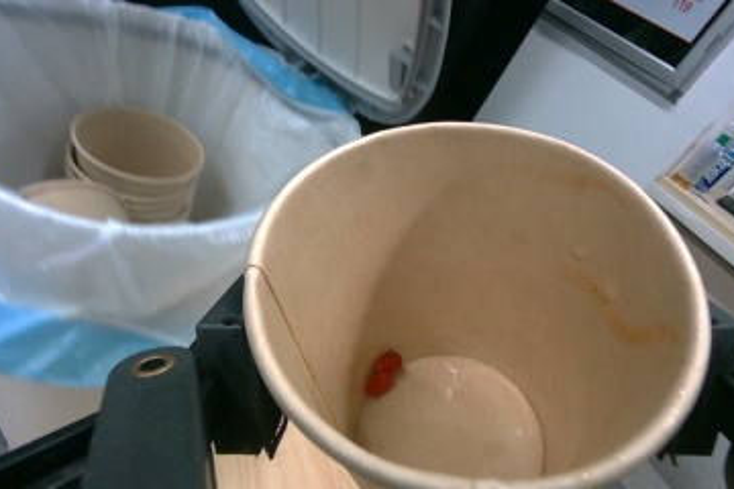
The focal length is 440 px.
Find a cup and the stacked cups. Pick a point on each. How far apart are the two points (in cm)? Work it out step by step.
Cup: pixel (478, 253), depth ≈ 12.7 cm
Stacked cups: pixel (135, 157), depth ≈ 30.7 cm
Gap across the image ≈ 21.9 cm
Depth gap = 30.7 − 12.7 = 18.0 cm
Distance = √(gap across the image² + depth gap²) = √(21.9² + 18.0²) = 28.3 cm
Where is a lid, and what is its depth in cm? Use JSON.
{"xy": [355, 39], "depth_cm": 25.5}
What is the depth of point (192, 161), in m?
0.31
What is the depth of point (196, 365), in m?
0.07
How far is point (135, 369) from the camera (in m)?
0.06
